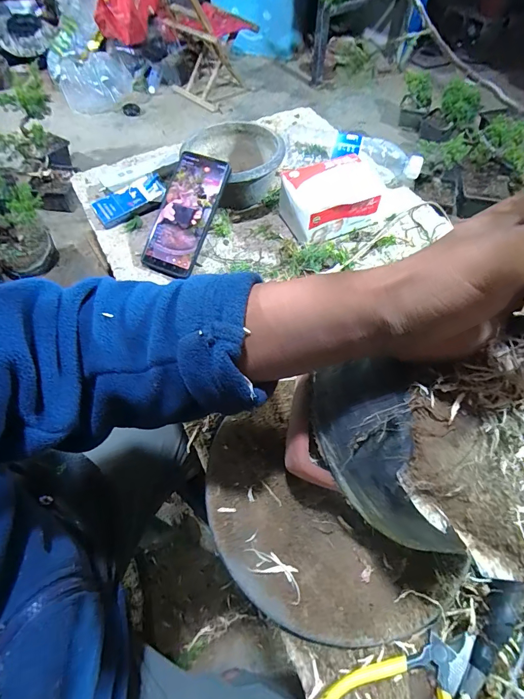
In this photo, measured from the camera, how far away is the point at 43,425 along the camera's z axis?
0.788 feet

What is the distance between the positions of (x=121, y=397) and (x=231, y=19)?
190.3cm

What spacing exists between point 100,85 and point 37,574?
2.30 m

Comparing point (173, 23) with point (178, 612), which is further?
point (173, 23)

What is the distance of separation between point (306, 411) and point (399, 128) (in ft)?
6.24

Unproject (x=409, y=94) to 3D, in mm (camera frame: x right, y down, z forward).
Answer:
(662, -1144, 1664)

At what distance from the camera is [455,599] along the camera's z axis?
12.06 inches

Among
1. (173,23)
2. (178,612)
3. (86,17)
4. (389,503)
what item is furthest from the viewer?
(86,17)

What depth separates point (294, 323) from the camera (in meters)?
0.22

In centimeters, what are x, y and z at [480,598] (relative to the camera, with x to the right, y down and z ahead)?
(18.1, 20.6, 30.7)

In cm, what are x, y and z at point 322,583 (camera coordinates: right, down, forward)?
(5.0, 19.4, 30.8)

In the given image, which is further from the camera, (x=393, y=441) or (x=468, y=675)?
(x=468, y=675)

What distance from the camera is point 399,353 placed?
0.687 feet

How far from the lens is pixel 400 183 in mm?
614

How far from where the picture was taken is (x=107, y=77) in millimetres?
1957

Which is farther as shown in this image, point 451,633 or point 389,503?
point 451,633

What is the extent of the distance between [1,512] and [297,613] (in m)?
0.24

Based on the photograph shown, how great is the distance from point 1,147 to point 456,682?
6.529 ft

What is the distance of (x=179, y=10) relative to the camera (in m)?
1.52

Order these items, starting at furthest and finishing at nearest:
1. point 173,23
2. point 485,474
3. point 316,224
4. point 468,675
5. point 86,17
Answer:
1. point 86,17
2. point 173,23
3. point 316,224
4. point 468,675
5. point 485,474

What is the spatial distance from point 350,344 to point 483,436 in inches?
3.51

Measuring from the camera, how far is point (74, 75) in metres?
1.84

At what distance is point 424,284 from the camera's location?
17.6 cm
